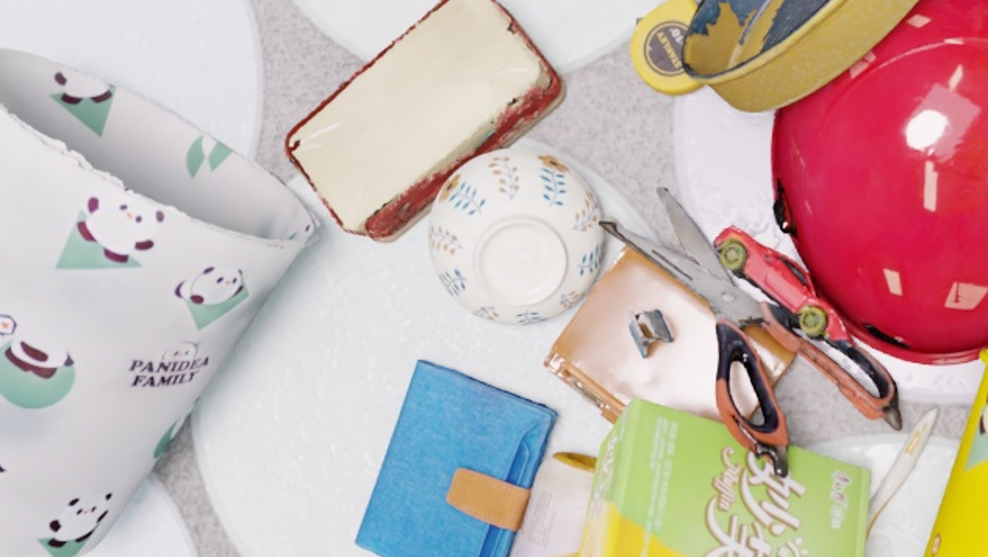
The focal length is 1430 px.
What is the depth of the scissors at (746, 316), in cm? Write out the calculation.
Edge pixels: (616, 222), (897, 431)
Actual size parallel to the image plane ≈ 21.6 cm
Size in pixels = √((897 - 616)² + (431 - 222)²) = 350 px
Distance from the camera = focal length × actual size / size in pixels = 1430 × 21.6 / 350 = 88.3 cm
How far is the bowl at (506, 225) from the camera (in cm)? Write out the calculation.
Edge pixels: (428, 237), (607, 237)
Actual size parallel to the image plane ≈ 11.1 cm
Size in pixels = 607 - 428 = 179 px
Distance from the camera = focal length × actual size / size in pixels = 1430 × 11.1 / 179 = 88.7 cm
